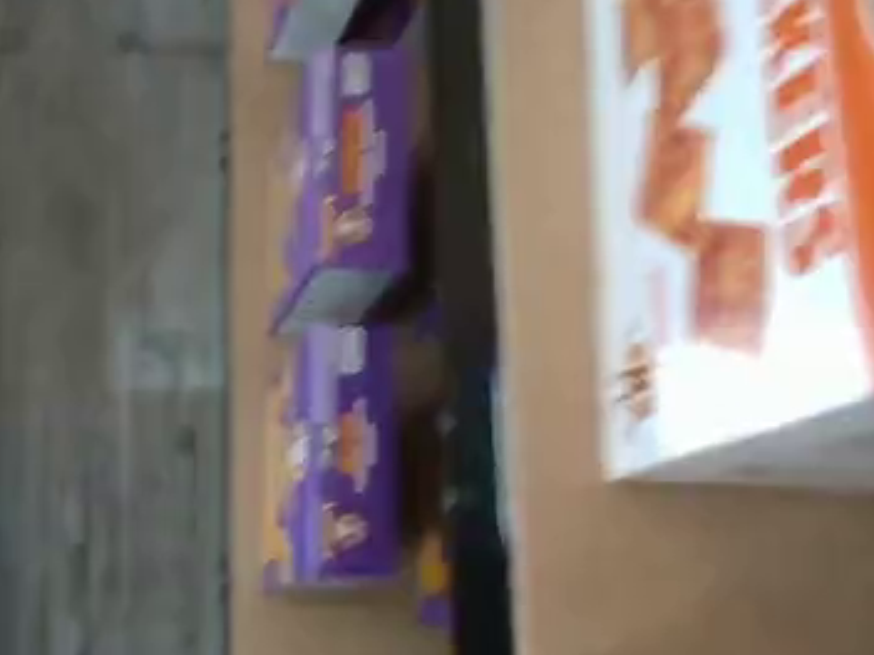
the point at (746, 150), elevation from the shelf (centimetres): 9.6
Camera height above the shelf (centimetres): 36.3
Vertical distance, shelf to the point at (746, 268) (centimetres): 9.1
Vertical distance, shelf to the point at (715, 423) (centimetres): 6.7
